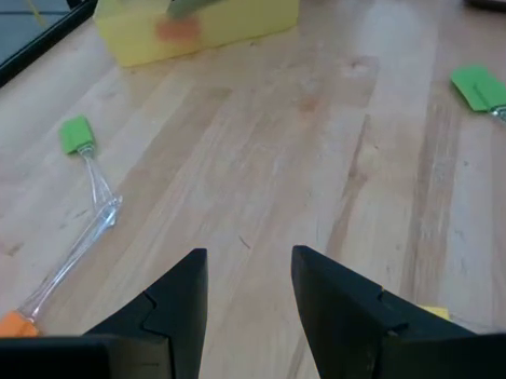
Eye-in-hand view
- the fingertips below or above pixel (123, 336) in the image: Above.
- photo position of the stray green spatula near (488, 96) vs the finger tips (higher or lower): Higher.
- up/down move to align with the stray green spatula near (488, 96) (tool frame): 4 cm up.
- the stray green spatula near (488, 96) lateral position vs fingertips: 22 cm to the right.
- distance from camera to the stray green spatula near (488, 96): 29 cm.
